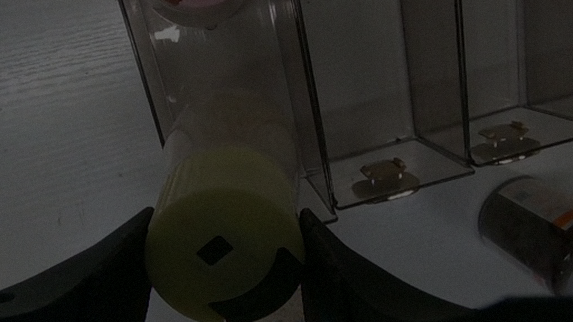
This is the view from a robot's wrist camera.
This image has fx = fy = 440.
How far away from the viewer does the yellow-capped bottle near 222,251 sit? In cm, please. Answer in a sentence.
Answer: The yellow-capped bottle near 222,251 is at a depth of 12.1 cm.
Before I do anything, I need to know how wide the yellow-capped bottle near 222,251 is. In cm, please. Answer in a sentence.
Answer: The yellow-capped bottle near 222,251 has a width of 4.0 cm.
